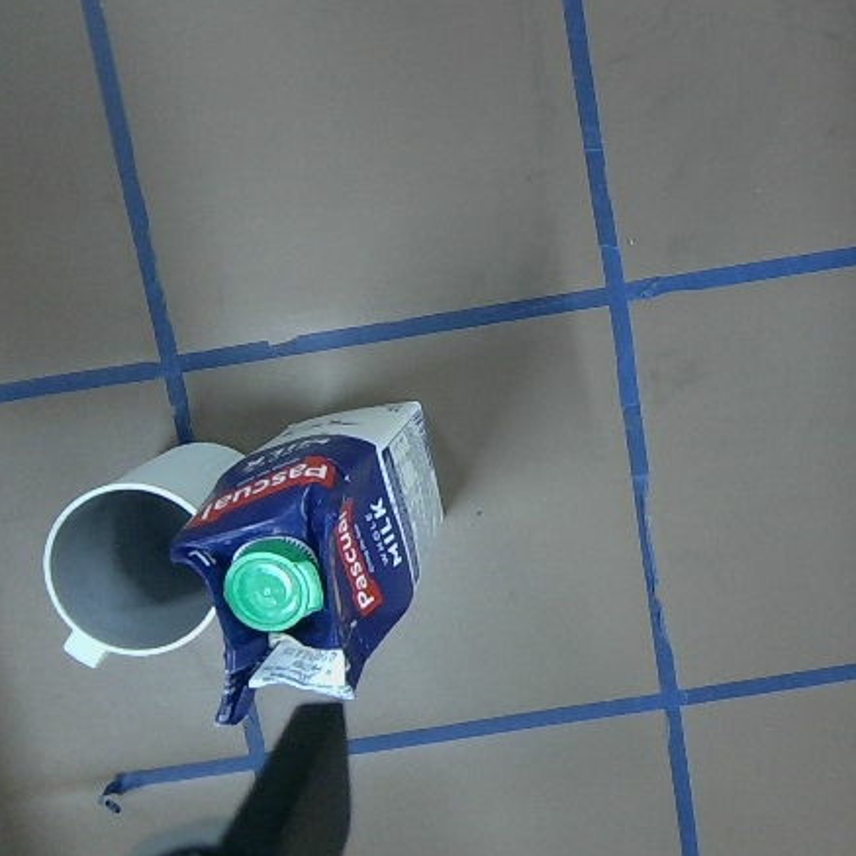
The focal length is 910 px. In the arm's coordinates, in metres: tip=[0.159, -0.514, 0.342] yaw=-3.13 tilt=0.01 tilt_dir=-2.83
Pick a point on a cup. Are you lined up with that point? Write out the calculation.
Cup: at (126, 602)
Where the gripper would land: (568, 425)
Error right in the picture: about -0.225 m
Error up in the picture: about -0.076 m
Picture right, in the arm's axes = (cos(yaw), sin(yaw)) = (cos(-3.13), sin(-3.13)) = (-1.000, -0.012)
Picture up, in the arm's axes = (-sin(yaw), cos(yaw)) = (0.012, -1.000)
Move = error right * picture right + error up * picture up = -0.225 * (-1.000, -0.012) + (-0.076) * (0.012, -1.000) = (0.224, 0.079) m
Goal = tip + move = (0.159, -0.514) + (0.224, 0.079) = (0.383, -0.435) m
Length of the move = sqrt(0.224^2 + 0.079^2) = 0.238 m
Lined up (within 0.02 m)? 0.238 >= 0.02, so no
